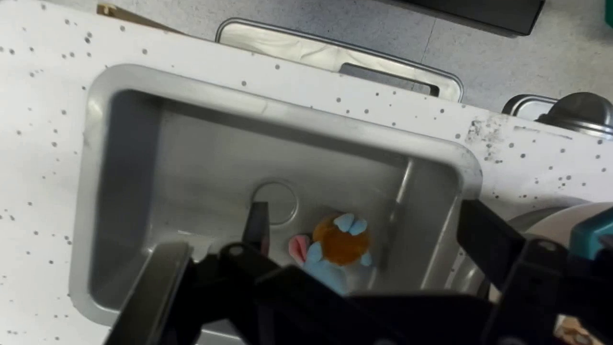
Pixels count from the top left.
> Which object has the greater depth, point (x=383, y=220) or point (x=170, y=253)?
Point (x=383, y=220).
> 1m — is point (x=410, y=53) closer than that to the camera? (yes/no)
Yes.
> Quick check: how far is point (x=211, y=52) from point (x=170, y=253)? Round it.
0.15m.
> point (x=305, y=75) further than 0.14m from cam
(yes/no)
Yes.
> Depth estimate for point (x=211, y=52), please. Round it.
0.22m.
